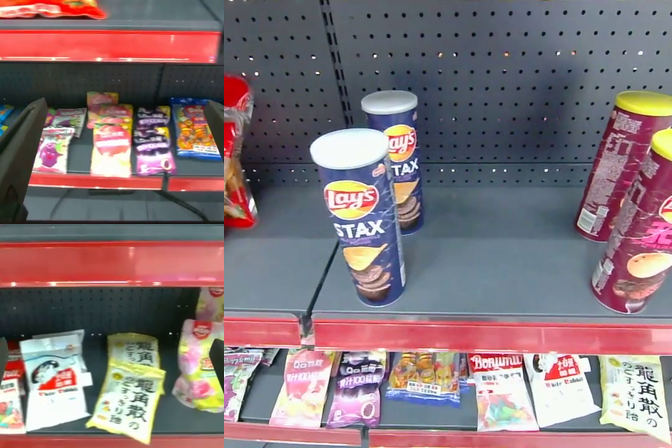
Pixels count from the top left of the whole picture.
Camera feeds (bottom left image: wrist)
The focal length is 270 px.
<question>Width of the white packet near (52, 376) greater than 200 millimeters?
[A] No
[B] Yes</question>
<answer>A</answer>
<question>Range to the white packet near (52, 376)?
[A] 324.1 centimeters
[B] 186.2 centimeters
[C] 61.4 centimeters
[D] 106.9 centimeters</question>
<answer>C</answer>
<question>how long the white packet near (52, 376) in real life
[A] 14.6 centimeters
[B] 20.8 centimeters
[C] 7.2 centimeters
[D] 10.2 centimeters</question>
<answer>B</answer>
